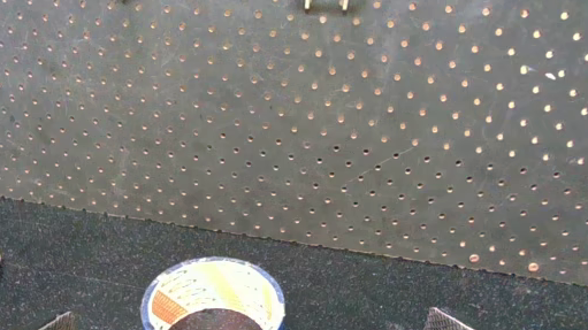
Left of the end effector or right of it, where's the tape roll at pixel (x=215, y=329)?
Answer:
left
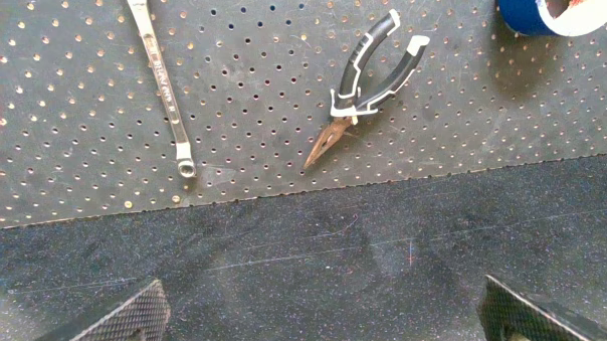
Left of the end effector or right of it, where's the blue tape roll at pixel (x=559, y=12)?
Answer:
right
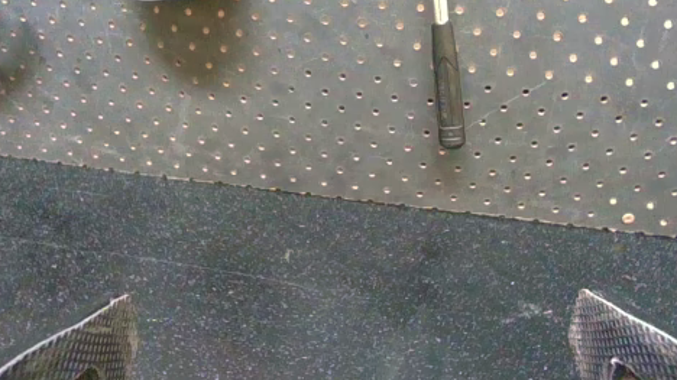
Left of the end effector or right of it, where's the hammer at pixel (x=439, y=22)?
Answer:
right
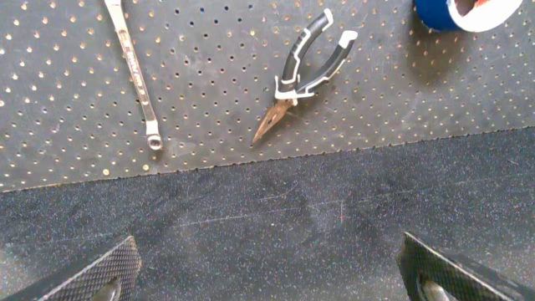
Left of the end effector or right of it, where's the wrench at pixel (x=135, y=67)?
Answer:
left
